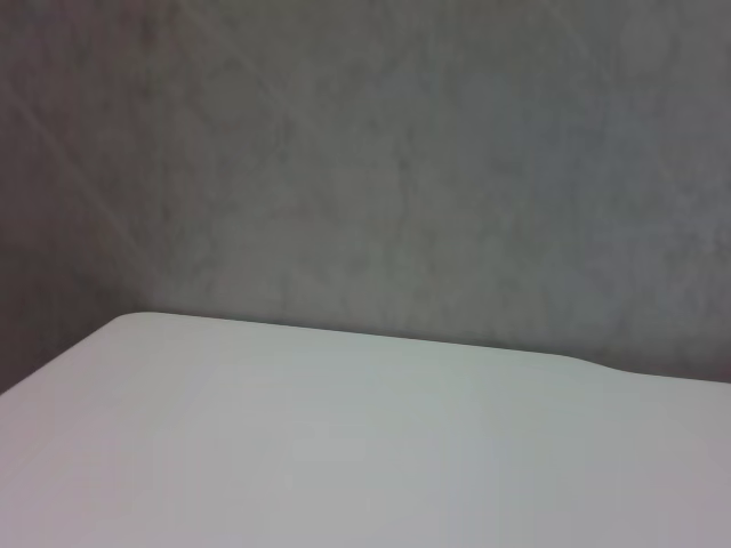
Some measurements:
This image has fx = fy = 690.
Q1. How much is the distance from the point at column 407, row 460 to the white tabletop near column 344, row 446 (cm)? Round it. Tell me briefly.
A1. ~4 centimetres

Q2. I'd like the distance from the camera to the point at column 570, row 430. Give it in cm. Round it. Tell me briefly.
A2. Estimated at 44 centimetres.

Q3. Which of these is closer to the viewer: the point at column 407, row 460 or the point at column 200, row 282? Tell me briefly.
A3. The point at column 407, row 460, I think.

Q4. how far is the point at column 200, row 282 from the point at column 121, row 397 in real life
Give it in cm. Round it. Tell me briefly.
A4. Just about 17 centimetres.

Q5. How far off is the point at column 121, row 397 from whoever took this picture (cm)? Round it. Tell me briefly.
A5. The point at column 121, row 397 sits about 44 centimetres away.

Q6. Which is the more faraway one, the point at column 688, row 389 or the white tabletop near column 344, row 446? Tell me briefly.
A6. The point at column 688, row 389.

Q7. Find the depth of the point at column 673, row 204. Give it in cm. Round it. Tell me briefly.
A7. The camera is 53 centimetres from the point at column 673, row 204.

